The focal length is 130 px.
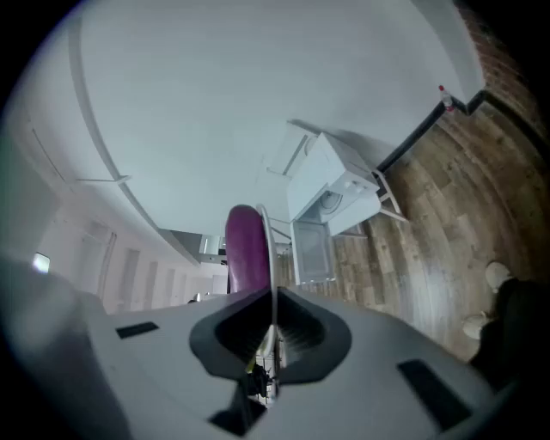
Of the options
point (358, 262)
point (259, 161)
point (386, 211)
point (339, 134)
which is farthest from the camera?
point (358, 262)

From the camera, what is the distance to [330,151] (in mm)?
467

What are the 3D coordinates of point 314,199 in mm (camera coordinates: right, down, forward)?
(185, -95, 581)

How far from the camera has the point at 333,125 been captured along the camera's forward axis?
21.69 inches

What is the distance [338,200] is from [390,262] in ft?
1.955

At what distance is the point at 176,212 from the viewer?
120.4 cm

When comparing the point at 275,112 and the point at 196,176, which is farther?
the point at 196,176

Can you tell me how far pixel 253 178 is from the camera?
2.917ft

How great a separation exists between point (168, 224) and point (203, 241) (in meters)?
3.820

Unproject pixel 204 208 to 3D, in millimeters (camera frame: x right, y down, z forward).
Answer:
(-689, -116, 1171)

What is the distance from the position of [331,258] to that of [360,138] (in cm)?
72.6

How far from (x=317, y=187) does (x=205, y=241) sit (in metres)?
5.362

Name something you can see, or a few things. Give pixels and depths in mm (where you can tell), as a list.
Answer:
- plate (272, 261)
- eggplant (245, 249): 124 mm

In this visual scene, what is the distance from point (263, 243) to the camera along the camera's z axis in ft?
0.424

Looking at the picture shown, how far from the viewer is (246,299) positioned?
77 mm

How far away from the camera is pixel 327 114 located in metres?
0.503

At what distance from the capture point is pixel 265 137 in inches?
24.70

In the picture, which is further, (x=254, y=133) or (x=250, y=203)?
(x=250, y=203)
